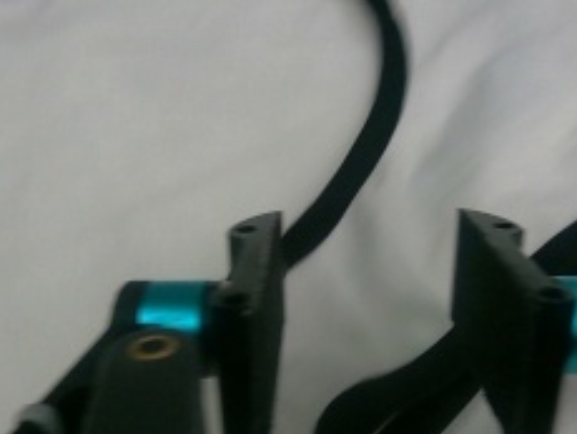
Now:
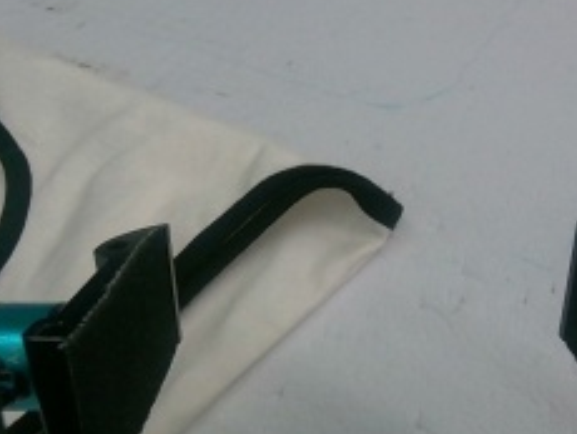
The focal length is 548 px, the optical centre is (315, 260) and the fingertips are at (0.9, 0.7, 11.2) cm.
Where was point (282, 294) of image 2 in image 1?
out of view
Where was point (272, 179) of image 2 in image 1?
out of view
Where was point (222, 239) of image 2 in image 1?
out of view
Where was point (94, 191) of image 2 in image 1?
[489, 83]
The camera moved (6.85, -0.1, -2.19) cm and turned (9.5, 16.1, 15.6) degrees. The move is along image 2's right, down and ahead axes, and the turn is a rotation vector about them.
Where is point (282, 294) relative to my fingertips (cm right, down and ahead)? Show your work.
In image 1: out of view, so can't triangulate
Estimated depth ≈ 17.0 cm
Right of the camera = (x - centre x) · depth / focal length = (282 - 315) · 17.0 / 548 = -1.0 cm
Down from the camera = (y - centre y) · depth / focal length = (294 - 260) · 17.0 / 548 = 1.1 cm
From the fingertips = (right, down, depth) - fingertips = (-1.0, 1.1, 17.0) - (0.9, 0.7, 11.2) = (-1.9, 0.4, 5.8) cm
Between the fingers? no
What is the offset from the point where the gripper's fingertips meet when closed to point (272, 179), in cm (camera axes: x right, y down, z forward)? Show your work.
In image 1: out of view, so can't triangulate
Estimated depth ≈ 18.7 cm
Right of the camera = (x - centre x) · depth / focal length = (272 - 315) · 18.7 / 548 = -1.5 cm
Down from the camera = (y - centre y) · depth / focal length = (179 - 260) · 18.7 / 548 = -2.8 cm
From the fingertips = (right, down, depth) - fingertips = (-1.5, -2.8, 18.7) - (0.9, 0.7, 11.2) = (-2.4, -3.5, 7.5) cm
Between the fingers? no
